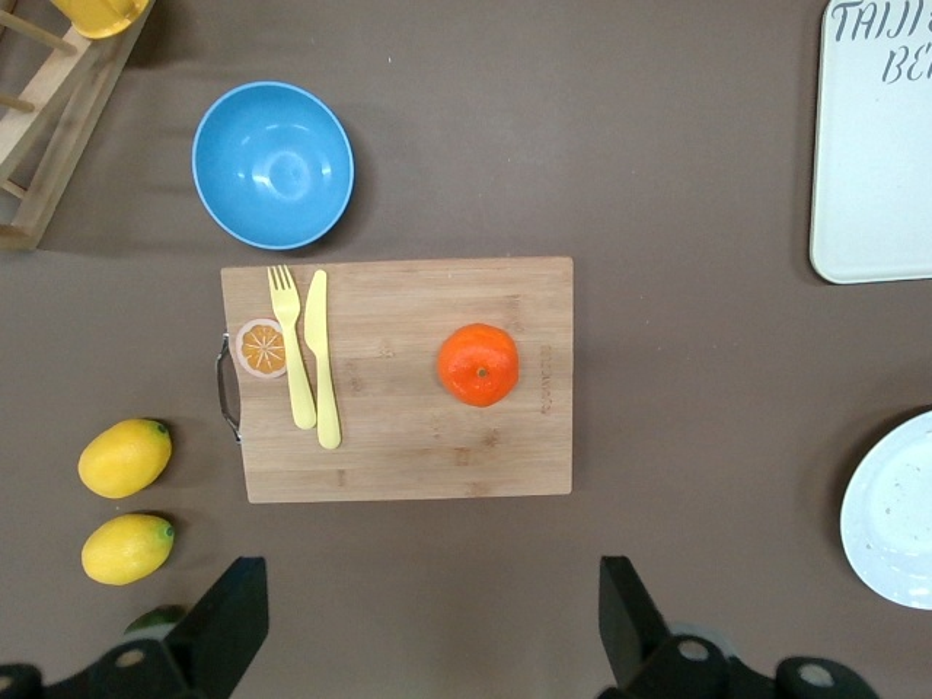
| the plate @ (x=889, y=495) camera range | 58.2 cm |
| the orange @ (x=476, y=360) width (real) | 7.2 cm |
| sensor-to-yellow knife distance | 53.0 cm |
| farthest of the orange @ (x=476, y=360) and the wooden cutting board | the wooden cutting board |
